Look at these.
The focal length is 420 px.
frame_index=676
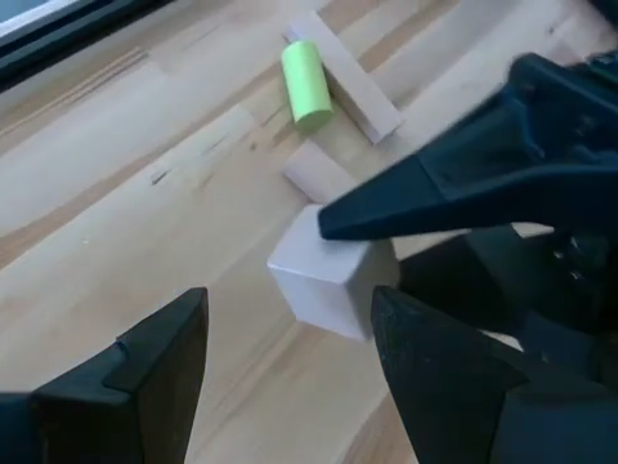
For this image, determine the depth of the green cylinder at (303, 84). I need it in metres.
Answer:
0.30 m
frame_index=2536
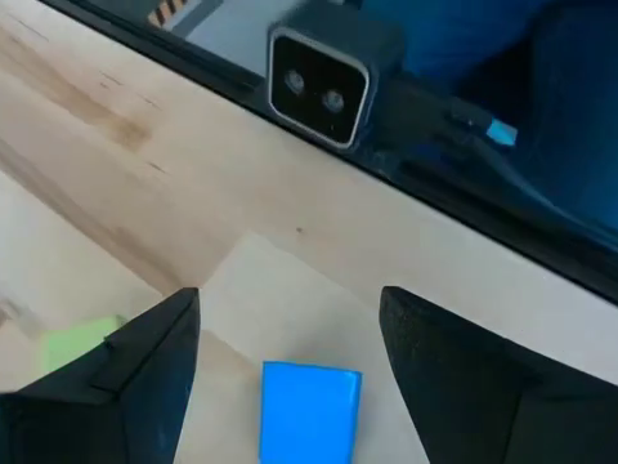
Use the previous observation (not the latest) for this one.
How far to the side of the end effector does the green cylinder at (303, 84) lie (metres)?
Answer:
0.02 m right
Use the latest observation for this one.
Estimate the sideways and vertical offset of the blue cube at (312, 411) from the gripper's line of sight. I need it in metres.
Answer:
0.01 m right; 0.04 m down
